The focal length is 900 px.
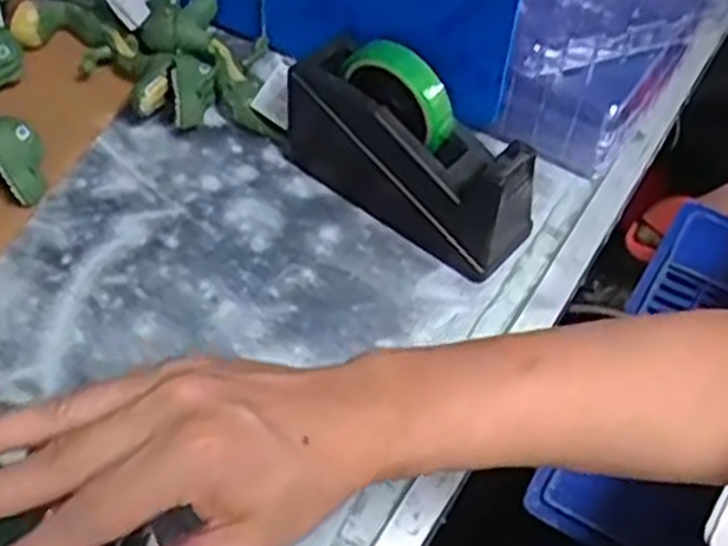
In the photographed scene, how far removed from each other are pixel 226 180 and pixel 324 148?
0.290ft

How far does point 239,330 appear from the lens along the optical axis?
65.6 centimetres

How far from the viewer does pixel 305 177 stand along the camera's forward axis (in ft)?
2.450

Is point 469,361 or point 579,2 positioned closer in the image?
point 469,361

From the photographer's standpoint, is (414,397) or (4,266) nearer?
(414,397)

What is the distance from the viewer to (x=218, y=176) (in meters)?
0.744

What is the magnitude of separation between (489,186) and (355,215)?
0.135 m

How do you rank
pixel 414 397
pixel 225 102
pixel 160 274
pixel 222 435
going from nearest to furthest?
pixel 222 435
pixel 414 397
pixel 160 274
pixel 225 102

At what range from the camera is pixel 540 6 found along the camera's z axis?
757 millimetres

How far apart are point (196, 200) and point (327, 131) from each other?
0.120 metres

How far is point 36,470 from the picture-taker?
33.1 centimetres

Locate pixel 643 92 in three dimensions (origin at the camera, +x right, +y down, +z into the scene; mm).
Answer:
(237, -153, 760)

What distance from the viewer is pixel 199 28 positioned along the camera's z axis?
79.2 cm

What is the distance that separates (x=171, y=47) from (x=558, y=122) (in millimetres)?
335

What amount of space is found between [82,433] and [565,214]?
19.60 inches

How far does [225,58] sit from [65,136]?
0.148 m

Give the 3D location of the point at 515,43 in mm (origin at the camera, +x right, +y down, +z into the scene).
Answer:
(120, -182, 712)

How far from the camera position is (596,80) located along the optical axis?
2.372ft

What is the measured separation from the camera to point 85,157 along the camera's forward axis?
0.753 meters

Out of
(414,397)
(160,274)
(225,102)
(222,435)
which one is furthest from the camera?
(225,102)

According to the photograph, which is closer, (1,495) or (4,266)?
(1,495)

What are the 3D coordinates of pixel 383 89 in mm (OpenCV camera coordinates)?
(14, -134, 657)

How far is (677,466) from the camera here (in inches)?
15.83
